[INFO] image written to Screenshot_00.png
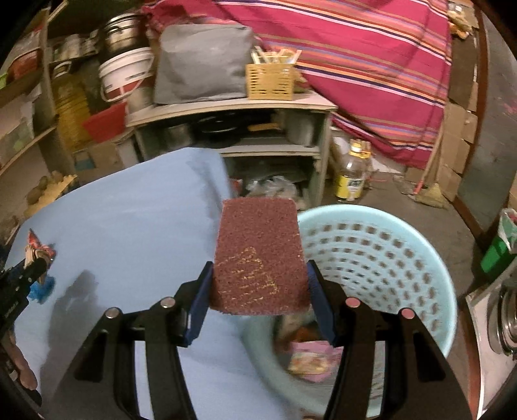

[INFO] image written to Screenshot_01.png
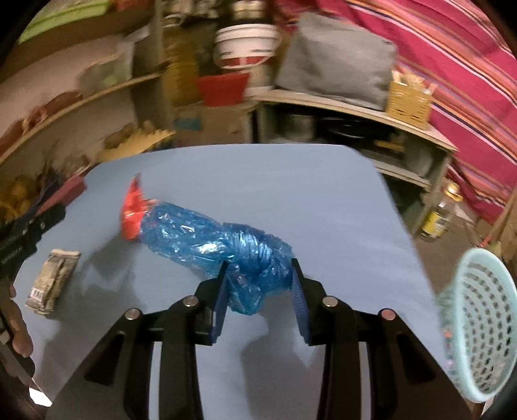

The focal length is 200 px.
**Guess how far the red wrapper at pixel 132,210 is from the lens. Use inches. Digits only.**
9.1

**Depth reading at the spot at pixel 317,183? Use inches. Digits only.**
12.2

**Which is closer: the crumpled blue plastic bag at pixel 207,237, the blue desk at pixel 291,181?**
crumpled blue plastic bag

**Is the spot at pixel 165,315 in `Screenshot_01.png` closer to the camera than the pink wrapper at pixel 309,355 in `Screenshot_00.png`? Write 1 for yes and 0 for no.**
1

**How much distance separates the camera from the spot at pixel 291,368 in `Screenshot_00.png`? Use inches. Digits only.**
8.7

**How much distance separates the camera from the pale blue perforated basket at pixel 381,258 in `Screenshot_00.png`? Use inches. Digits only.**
10.1

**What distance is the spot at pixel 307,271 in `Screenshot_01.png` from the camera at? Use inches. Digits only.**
7.8

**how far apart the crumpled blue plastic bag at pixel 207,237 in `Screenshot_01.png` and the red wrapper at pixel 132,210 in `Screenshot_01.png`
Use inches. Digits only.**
6.9

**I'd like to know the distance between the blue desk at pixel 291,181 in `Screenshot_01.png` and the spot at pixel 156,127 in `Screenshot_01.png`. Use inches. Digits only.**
28.5

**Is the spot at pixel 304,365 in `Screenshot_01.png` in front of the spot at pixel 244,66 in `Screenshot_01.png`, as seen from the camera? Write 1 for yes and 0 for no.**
1

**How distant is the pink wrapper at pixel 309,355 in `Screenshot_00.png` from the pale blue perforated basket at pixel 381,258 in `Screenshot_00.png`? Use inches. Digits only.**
7.1

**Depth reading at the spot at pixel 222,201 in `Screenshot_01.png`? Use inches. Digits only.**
11.2

